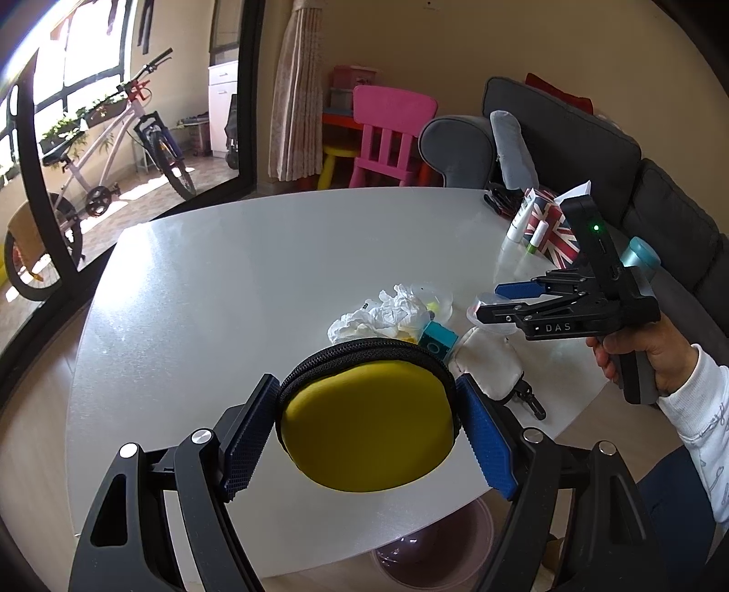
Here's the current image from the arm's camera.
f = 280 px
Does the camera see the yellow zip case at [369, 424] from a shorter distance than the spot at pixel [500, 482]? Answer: no
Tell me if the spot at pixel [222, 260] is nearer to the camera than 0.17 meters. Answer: no
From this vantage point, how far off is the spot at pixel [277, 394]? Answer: 0.104 meters
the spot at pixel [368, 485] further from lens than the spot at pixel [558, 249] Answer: no
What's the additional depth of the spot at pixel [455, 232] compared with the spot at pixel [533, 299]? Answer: 0.117 meters
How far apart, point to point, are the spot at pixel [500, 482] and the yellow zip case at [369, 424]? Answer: 0.050 meters
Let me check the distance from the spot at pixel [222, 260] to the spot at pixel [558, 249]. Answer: 0.565 meters
